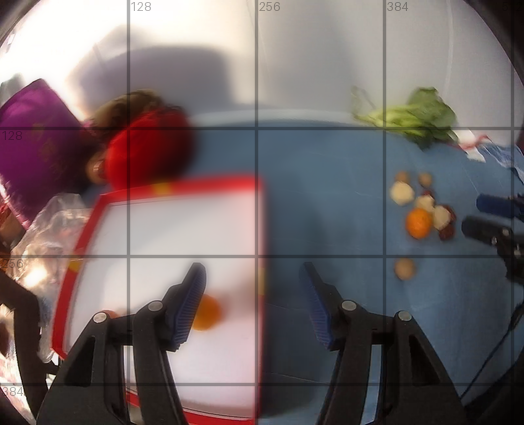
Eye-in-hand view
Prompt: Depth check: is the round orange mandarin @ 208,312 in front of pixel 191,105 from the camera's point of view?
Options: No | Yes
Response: Yes

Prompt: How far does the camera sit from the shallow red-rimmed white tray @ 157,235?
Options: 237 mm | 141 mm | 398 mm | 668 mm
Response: 237 mm

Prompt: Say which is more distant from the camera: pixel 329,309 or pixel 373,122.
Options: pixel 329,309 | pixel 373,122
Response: pixel 373,122

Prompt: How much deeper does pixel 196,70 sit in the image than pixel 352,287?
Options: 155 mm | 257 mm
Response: 155 mm

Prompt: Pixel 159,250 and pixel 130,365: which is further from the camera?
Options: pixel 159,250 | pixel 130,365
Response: pixel 159,250

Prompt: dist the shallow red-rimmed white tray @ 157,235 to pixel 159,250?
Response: 23 mm

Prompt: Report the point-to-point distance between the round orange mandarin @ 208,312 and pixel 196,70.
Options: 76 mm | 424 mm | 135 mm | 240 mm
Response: 424 mm

